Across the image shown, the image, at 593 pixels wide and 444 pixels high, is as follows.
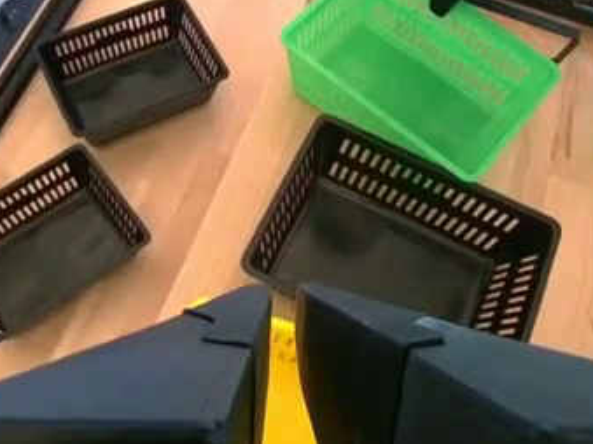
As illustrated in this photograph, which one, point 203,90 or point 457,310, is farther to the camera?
point 203,90

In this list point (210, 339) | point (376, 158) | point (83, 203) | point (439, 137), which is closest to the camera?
point (210, 339)

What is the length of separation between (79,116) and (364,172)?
1.048 ft

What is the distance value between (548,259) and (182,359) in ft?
1.048

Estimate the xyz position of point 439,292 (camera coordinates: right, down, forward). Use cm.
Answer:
(9.1, 4.6, 38.0)

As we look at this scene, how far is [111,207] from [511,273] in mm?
330

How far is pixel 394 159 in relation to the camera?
361 mm

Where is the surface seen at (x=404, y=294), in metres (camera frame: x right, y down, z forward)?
(0.068, 0.047, 0.375)

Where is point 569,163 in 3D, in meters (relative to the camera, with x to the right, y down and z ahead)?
(0.280, -0.061, 0.621)

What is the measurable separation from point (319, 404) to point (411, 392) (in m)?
0.029

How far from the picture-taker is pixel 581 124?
2.111ft

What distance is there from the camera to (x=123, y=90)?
22.41 inches

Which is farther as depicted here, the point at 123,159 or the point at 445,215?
the point at 123,159

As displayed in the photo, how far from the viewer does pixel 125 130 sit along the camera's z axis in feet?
1.754

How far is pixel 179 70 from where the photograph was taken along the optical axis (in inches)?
23.14

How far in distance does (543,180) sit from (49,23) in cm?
54.3

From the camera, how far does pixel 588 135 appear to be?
639 millimetres

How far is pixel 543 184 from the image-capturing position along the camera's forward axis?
0.604 meters

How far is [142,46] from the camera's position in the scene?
583mm

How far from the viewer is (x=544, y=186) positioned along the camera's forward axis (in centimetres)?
60.4

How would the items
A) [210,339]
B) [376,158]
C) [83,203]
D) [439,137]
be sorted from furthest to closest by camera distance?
[83,203]
[439,137]
[376,158]
[210,339]

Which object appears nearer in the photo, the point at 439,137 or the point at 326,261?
the point at 326,261

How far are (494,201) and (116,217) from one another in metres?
0.318
